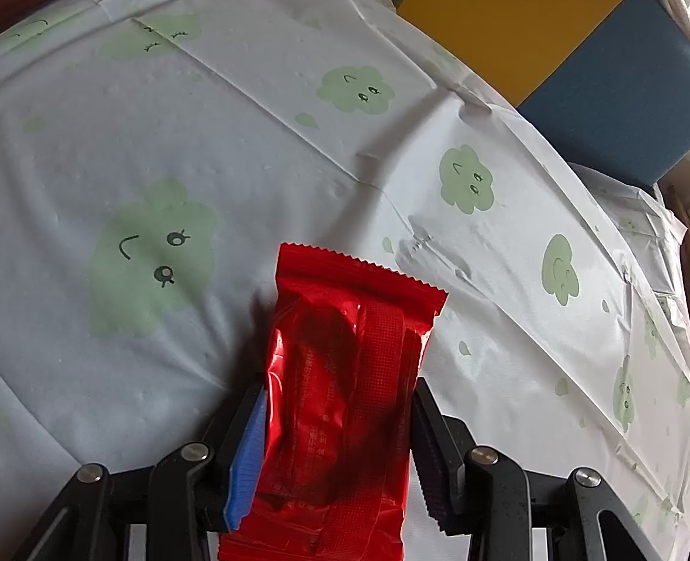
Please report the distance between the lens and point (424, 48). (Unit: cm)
27.8 cm

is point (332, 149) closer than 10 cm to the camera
no

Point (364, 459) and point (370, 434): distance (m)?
0.008 m

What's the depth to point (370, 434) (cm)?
10.4 cm

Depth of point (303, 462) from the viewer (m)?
0.099 m

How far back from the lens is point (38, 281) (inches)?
3.7 in

